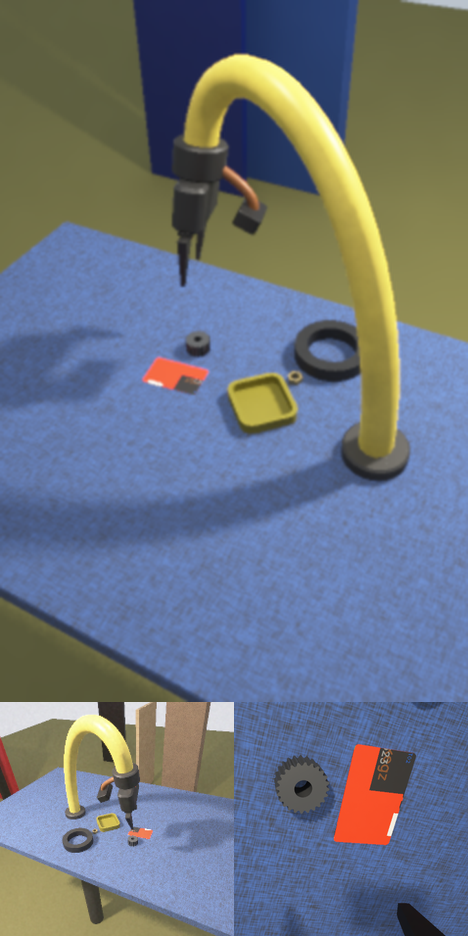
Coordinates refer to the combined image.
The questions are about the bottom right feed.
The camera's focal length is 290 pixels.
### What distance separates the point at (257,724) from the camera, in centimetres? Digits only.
20.0

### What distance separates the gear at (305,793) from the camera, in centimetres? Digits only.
21.7

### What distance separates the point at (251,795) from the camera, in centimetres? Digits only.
22.0

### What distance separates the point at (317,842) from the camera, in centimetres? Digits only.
25.5

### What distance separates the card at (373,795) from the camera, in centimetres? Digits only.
25.1

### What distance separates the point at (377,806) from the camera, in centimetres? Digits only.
25.7

